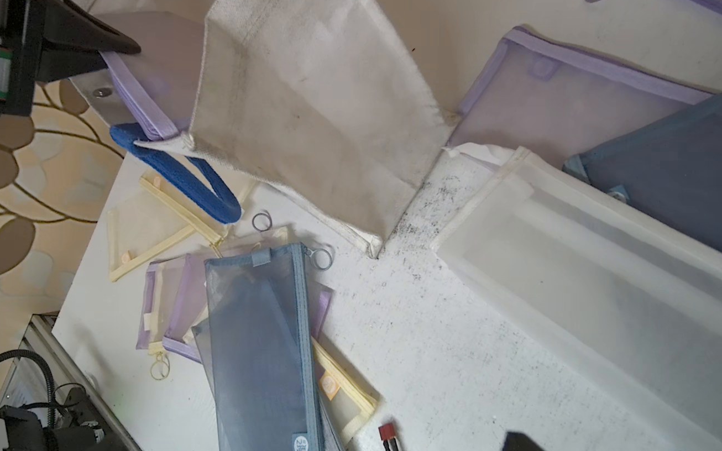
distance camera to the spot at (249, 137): 209 mm
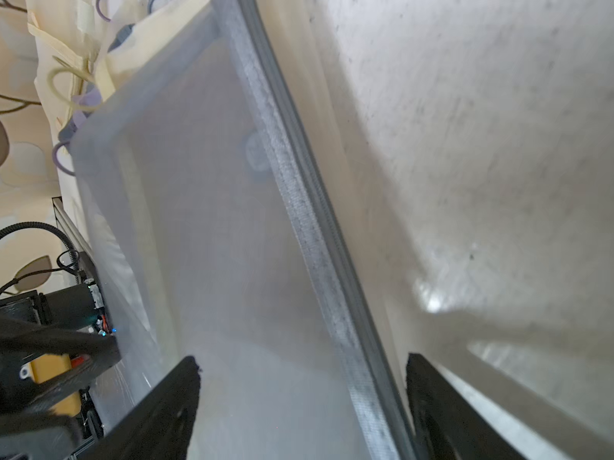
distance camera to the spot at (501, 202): 82 mm
